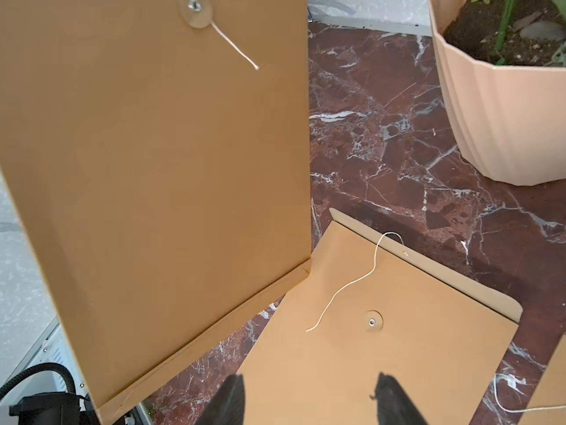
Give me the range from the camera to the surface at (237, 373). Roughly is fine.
around 40 centimeters
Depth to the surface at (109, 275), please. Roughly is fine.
around 20 centimeters
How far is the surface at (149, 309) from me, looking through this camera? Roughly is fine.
around 23 centimeters
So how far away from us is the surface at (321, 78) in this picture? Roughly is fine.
around 57 centimeters
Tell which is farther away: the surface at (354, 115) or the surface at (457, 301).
the surface at (354, 115)
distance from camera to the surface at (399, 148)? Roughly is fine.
around 42 centimeters
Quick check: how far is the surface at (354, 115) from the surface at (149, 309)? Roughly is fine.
around 40 centimeters
